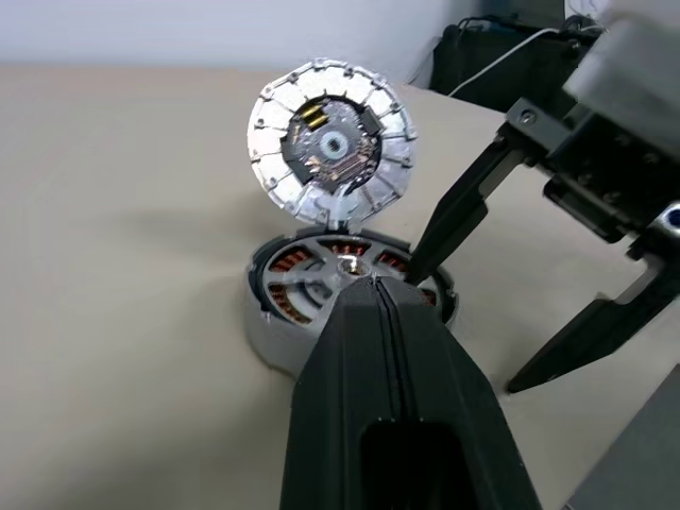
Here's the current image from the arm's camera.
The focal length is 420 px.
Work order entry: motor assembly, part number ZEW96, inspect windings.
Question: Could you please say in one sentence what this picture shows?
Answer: Black robot gripper fingers are reaching towards an opened round device with copper windings, which sits on a beige surface.

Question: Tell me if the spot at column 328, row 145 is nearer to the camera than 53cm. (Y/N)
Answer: Y

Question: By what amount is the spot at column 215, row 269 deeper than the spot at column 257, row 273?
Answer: roughly 3.4cm

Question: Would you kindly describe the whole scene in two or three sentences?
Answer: A round, silver-grey device with copper coils inside sits open on a beige surface, with a silver disc carrying electronics standing upright behind it. A black gripper reaches in from the bottom of the view, and another gripper with two black fingers comes in from the right. In the background there is a pale wall and a dark object with a white cable near the top right.

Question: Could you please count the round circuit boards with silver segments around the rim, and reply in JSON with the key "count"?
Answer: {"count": 1}

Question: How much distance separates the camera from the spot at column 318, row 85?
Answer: roughly 20.8cm

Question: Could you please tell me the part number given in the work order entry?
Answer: The part number is ZEW96.

